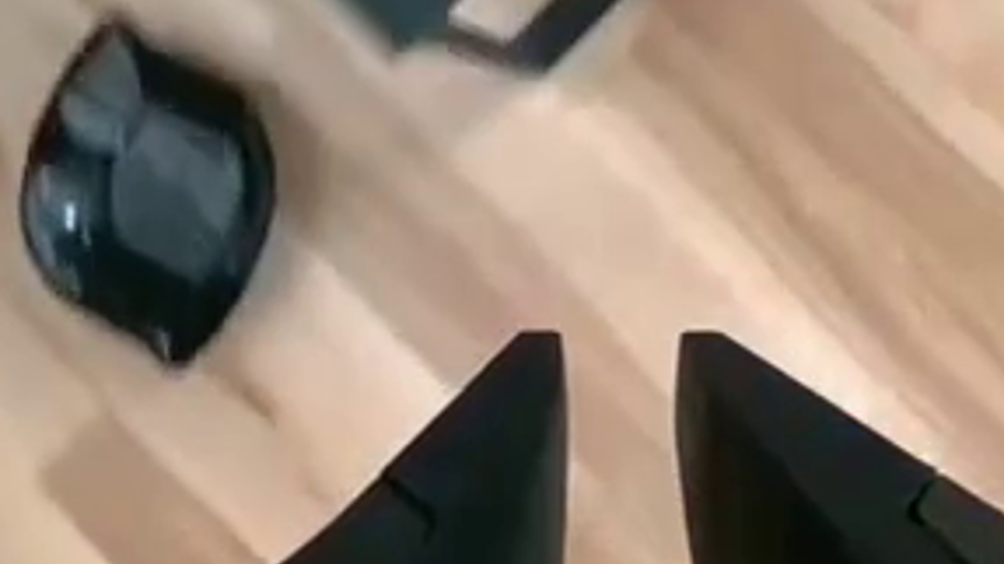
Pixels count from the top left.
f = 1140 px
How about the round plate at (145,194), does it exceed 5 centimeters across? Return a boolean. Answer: True
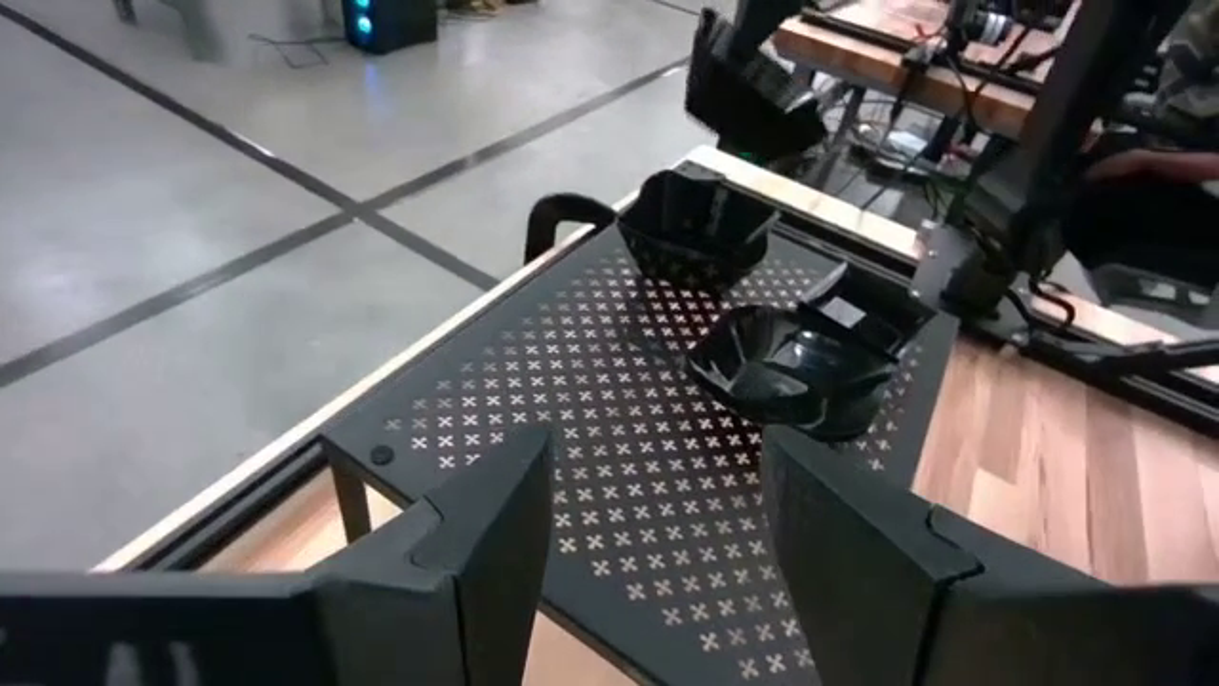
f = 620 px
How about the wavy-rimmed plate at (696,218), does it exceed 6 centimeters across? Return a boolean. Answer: True
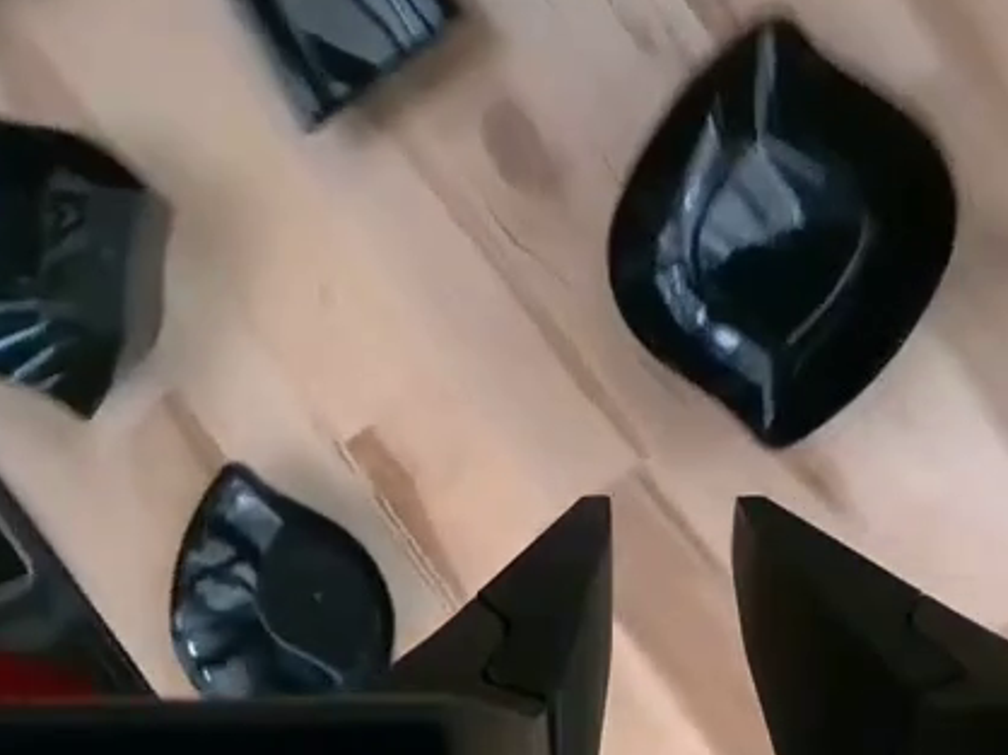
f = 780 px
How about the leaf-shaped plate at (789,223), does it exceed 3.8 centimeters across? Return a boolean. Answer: True
